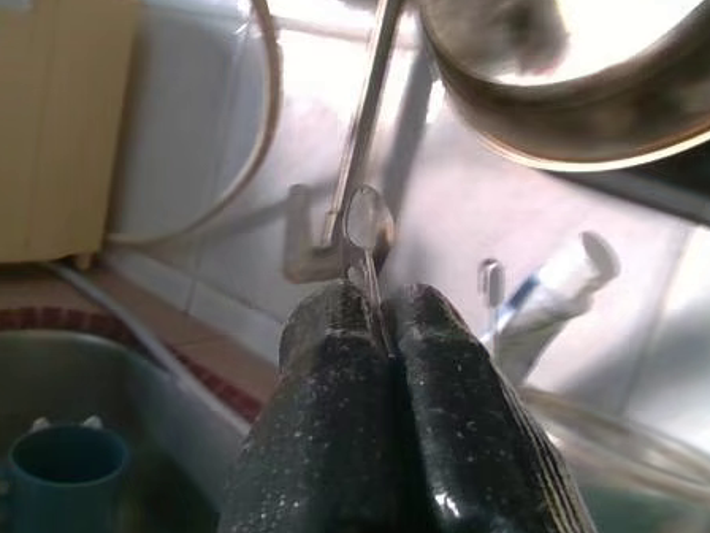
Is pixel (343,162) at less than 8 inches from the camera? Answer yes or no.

no

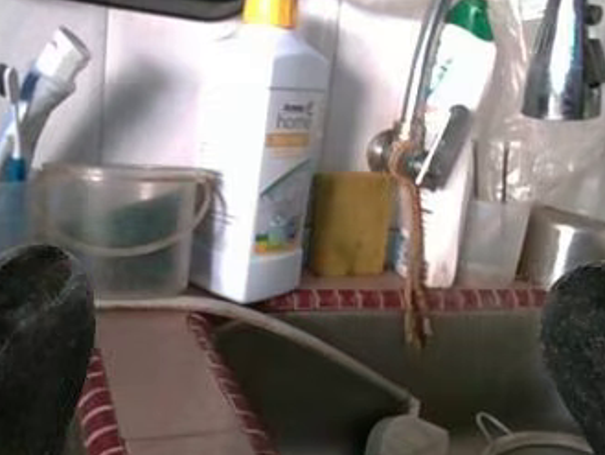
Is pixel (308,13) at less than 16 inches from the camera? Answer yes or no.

no

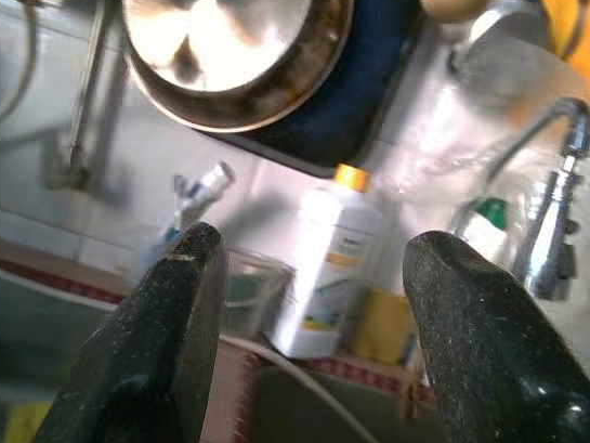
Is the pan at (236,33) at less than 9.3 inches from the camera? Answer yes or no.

no

